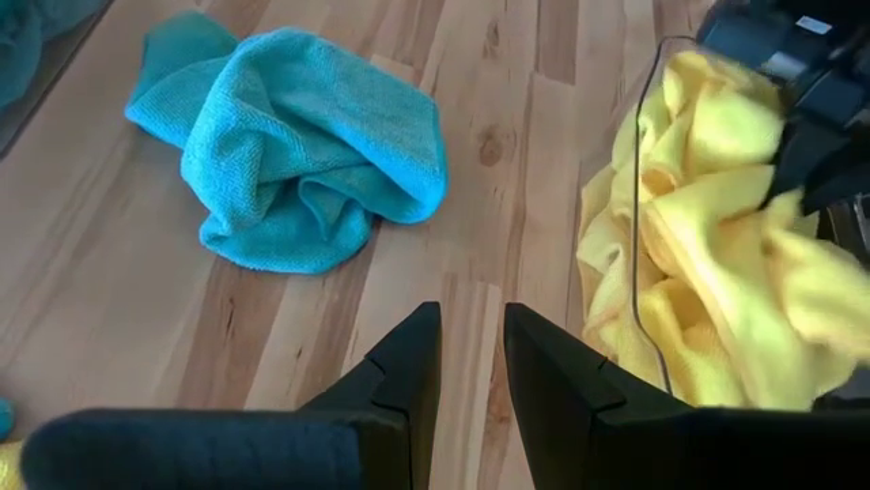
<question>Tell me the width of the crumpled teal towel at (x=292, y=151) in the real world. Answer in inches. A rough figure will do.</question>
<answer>Best guess: 7 inches.</answer>
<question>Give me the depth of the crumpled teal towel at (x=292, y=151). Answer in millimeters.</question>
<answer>Depth: 242 millimeters.</answer>
